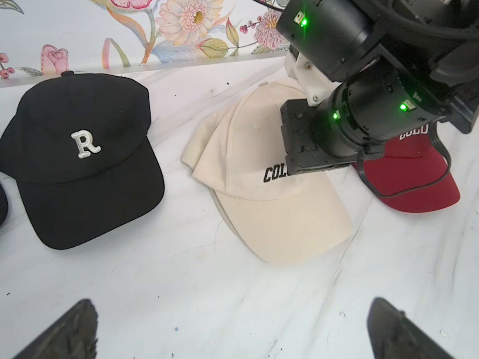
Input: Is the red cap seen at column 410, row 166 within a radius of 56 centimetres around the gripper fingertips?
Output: yes
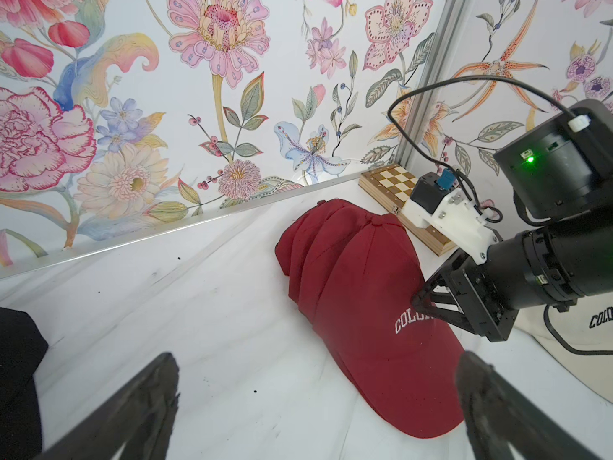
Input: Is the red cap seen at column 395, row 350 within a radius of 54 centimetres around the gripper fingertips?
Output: yes
